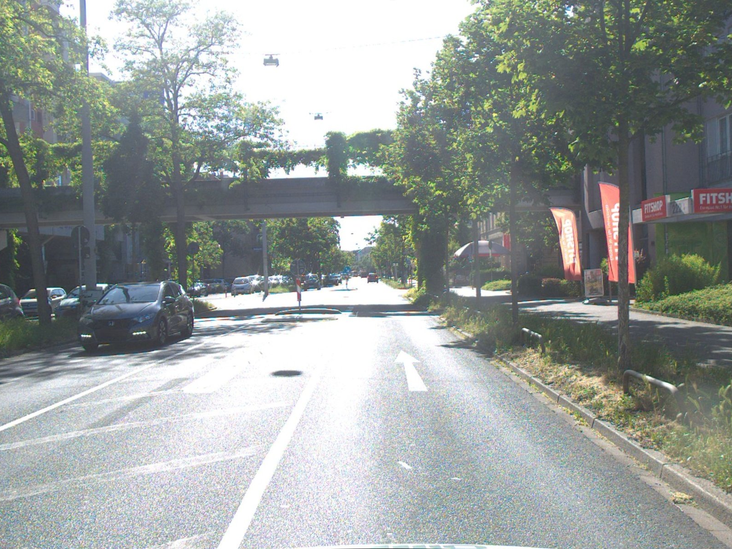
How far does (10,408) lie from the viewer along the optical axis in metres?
9.40

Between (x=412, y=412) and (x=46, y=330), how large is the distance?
14.8 meters

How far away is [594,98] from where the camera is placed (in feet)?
28.3

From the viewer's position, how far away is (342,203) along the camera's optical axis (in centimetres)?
3915

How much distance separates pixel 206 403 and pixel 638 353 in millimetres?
5288

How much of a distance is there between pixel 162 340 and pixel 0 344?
3361 millimetres

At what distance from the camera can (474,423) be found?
7.67 meters

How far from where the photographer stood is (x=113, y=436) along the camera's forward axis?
7060 mm

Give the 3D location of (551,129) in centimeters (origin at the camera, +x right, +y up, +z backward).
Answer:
(348, 259, -1374)

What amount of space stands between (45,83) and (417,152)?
10182 mm

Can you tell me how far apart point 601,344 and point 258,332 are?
1068 centimetres

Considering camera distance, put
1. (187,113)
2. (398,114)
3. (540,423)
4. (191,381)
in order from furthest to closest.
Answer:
(187,113) → (398,114) → (191,381) → (540,423)

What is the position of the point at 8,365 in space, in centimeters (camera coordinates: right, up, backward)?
(-697, -169, -1468)

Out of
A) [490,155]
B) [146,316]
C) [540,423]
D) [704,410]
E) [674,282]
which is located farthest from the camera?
[674,282]

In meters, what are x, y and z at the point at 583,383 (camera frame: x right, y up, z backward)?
(2.60, -1.24, -8.73)

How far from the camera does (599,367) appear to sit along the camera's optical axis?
9477 millimetres

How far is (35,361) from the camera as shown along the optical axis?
599 inches

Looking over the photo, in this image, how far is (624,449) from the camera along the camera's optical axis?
643 cm

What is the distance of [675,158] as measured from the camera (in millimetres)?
28243

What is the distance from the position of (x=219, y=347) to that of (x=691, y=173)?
20.7 meters

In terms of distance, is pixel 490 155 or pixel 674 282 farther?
pixel 674 282

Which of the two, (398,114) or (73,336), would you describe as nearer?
(73,336)

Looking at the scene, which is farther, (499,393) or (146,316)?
(146,316)
